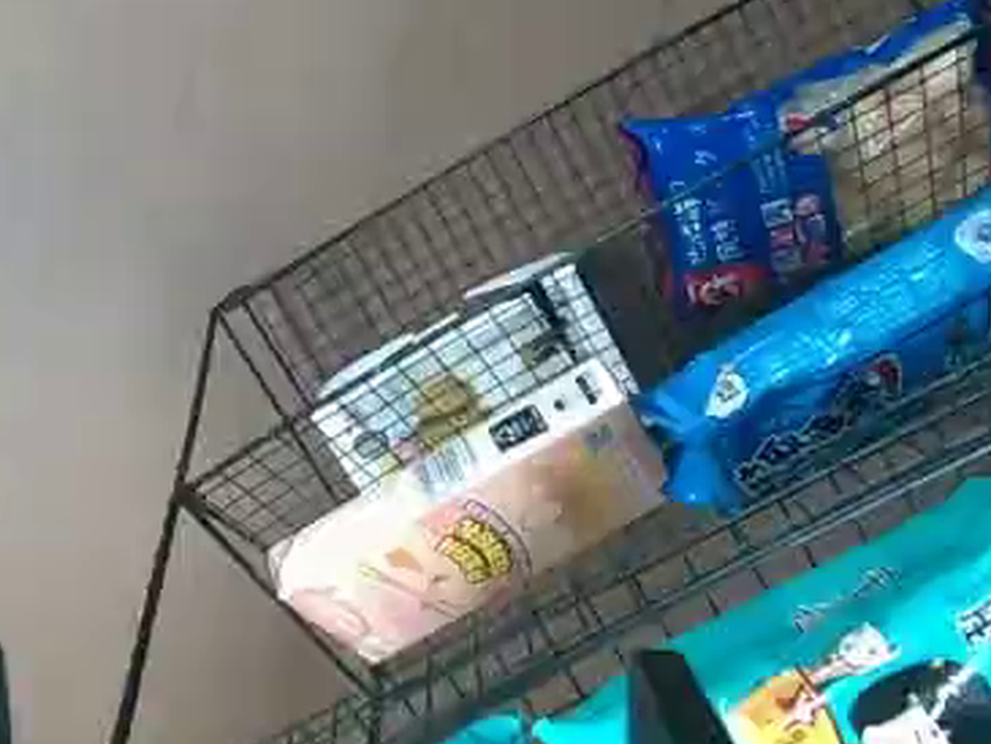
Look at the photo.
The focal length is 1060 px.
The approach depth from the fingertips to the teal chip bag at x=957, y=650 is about 2.3 in.
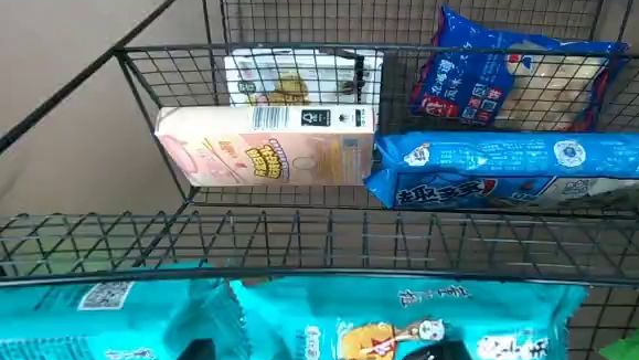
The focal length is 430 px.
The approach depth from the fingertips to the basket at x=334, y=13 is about 12.7 in.
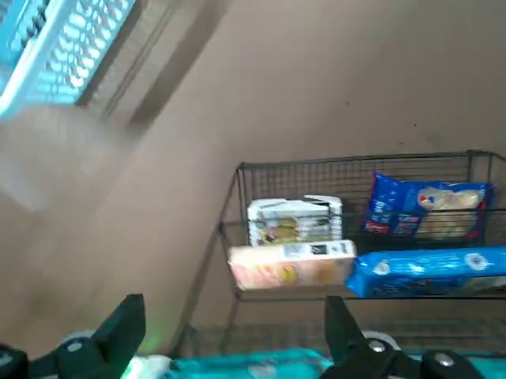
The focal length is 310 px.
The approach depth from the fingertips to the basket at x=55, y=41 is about 10.5 in.
